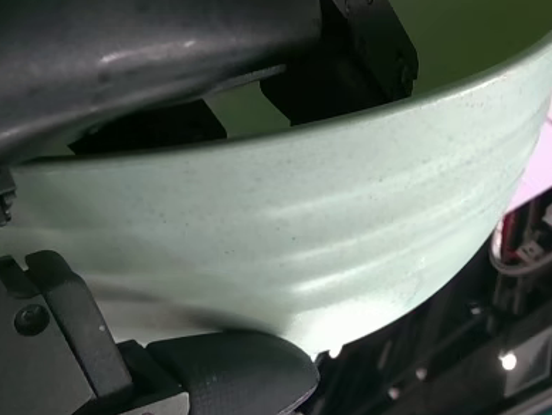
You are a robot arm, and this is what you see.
Q: what's the real distance pixel (51, 306) to pixel (531, 390)
A: I get 4.46 metres.
Q: Pixel (547, 159) is how far from the camera?
A: Looks like 2.11 metres.
Q: What's the as-the-crow-flies distance from pixel (532, 336) to pixel (547, 159)?
A: I get 2.58 metres.
Q: If I drew a straight line from pixel (480, 358) to pixel (548, 171), how long would it be?
A: I'd say 2.93 metres.
Q: Which is at a greater distance from the camera, pixel (531, 390) or pixel (29, 294)?
A: Pixel (531, 390) is more distant.
